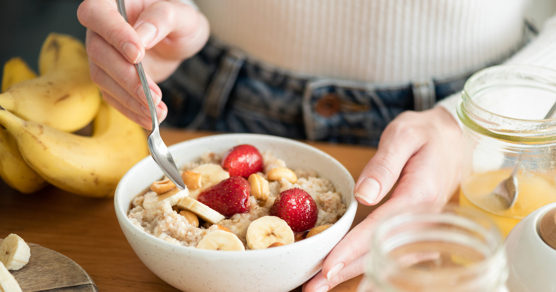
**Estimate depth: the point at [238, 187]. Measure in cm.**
about 42.2 cm

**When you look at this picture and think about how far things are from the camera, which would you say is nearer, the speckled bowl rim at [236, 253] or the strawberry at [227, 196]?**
the speckled bowl rim

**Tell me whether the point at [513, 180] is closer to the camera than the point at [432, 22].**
yes

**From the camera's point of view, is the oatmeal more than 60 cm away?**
no

